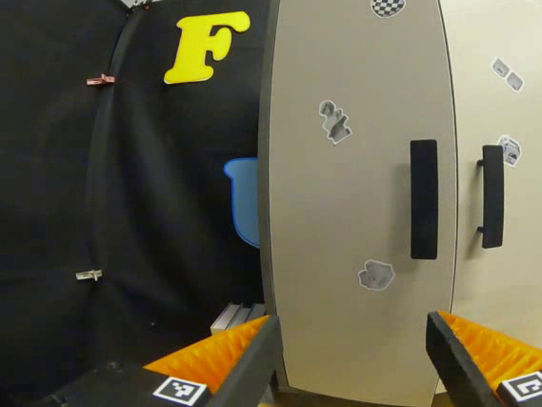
Can the camera see the cabinet right now?
yes
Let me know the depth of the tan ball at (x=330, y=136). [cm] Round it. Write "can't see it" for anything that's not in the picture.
can't see it
